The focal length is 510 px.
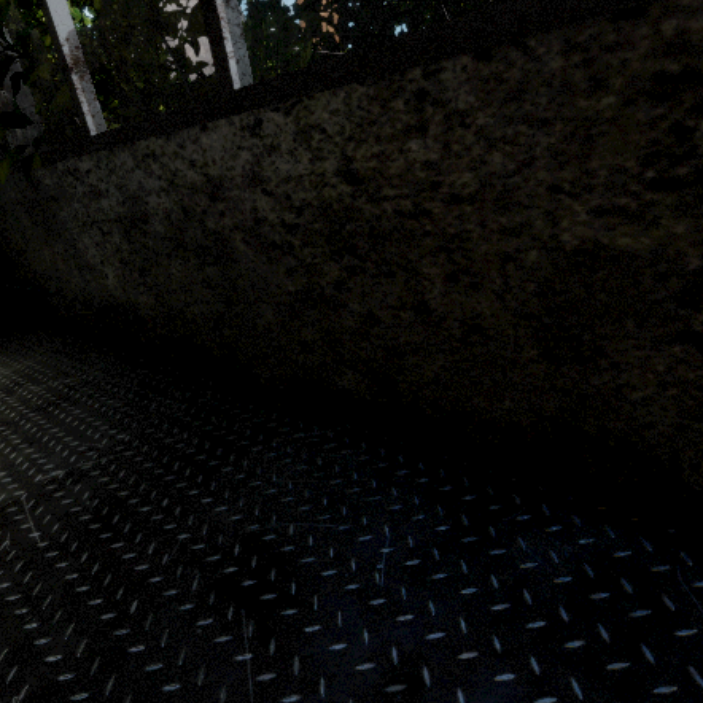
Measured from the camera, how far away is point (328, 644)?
0.91 metres

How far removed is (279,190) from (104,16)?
5.42 feet

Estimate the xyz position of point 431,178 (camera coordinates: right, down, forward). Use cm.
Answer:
(16, -35, 113)

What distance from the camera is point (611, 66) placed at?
875 mm

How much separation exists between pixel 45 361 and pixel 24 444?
0.98 m

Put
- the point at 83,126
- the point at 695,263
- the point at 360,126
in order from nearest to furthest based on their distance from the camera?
the point at 695,263 → the point at 360,126 → the point at 83,126

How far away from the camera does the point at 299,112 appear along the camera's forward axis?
1.27m

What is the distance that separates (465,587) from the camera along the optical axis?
1.01m

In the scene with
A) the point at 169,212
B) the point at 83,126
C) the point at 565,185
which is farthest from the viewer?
the point at 83,126

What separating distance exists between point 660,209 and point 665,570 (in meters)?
0.66

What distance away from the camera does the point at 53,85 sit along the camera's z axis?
2249 millimetres

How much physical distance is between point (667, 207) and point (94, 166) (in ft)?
6.29

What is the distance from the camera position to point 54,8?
1877mm

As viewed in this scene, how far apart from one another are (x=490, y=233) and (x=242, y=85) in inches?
34.2

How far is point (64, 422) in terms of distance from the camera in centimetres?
191

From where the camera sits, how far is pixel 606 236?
3.17 ft

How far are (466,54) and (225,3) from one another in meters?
0.78

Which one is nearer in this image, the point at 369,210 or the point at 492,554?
the point at 492,554

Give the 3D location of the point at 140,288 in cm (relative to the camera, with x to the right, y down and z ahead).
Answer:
(-92, -26, 214)

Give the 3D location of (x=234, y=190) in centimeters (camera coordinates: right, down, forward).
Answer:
(-35, -47, 152)

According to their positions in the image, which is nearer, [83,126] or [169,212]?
[169,212]

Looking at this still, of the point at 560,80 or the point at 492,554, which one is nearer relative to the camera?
the point at 560,80

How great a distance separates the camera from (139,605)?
1037 millimetres
